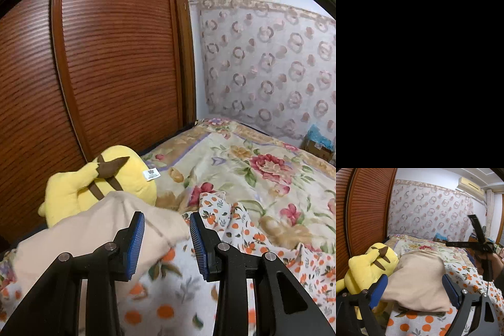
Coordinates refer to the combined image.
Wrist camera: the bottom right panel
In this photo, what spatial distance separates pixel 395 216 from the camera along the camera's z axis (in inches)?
72.33

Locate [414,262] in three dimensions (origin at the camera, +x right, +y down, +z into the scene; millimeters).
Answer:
(-19, 35, 271)

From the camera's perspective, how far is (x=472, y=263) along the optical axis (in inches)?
39.33

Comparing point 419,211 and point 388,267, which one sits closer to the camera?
point 388,267

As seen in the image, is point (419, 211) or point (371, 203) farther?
point (419, 211)

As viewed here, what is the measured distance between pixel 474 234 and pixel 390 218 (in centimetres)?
232.7

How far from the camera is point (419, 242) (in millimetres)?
1265

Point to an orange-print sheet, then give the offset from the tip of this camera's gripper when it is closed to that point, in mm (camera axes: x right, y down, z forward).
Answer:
(475,281), offset (243, 82, 133)

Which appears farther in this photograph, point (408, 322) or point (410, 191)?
point (410, 191)

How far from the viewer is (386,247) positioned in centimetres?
45.2

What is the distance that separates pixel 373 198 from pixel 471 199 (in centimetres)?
231.6

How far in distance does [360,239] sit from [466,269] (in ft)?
2.694

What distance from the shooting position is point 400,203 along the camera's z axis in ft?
5.536

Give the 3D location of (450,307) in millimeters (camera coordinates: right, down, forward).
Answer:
(83, 144, 164)

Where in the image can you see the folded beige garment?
[416, 281]

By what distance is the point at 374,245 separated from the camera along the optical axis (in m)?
0.413

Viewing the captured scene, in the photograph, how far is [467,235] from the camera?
6.511ft

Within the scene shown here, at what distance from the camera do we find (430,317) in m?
0.135

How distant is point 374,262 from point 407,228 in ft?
5.696
